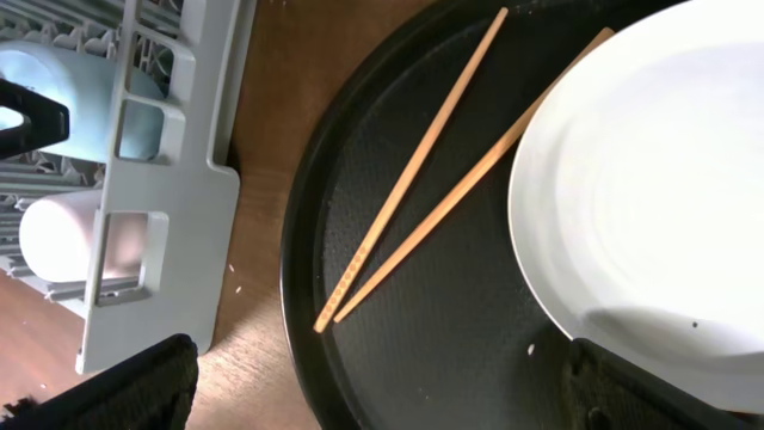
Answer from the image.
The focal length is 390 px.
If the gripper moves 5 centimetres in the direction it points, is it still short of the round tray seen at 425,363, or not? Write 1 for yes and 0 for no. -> 1
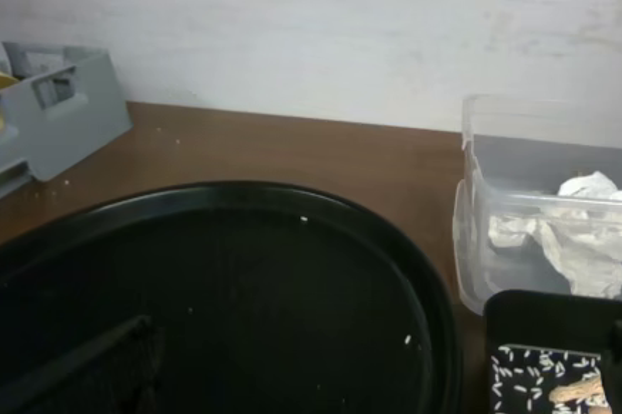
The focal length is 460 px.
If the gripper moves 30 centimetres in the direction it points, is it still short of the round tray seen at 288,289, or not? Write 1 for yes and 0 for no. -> 0
